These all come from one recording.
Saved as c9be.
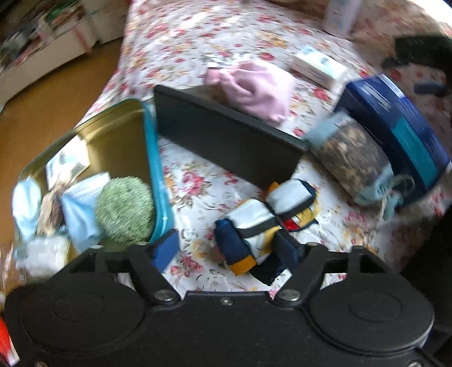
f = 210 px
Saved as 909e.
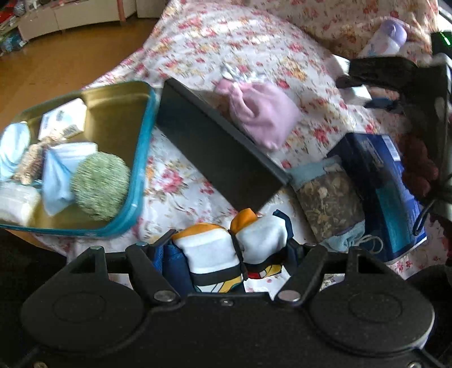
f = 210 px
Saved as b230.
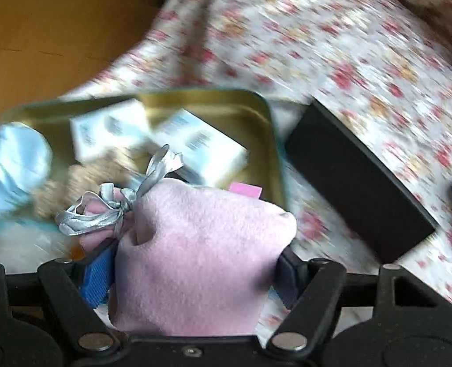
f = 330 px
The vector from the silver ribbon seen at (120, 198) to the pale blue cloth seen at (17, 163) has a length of 0.198 m.
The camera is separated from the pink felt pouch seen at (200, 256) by 0.120 m.
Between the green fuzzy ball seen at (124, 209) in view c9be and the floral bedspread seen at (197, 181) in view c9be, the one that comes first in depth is the green fuzzy ball.
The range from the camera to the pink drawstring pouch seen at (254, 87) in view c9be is 0.214 m.
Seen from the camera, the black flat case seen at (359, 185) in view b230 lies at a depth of 0.278 m.
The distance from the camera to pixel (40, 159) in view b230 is 0.288 m.
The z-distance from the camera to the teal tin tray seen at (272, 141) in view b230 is 0.307 m.
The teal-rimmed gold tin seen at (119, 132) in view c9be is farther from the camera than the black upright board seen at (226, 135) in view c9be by 0.076 m.
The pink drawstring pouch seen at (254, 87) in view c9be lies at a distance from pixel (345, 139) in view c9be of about 0.113 m.
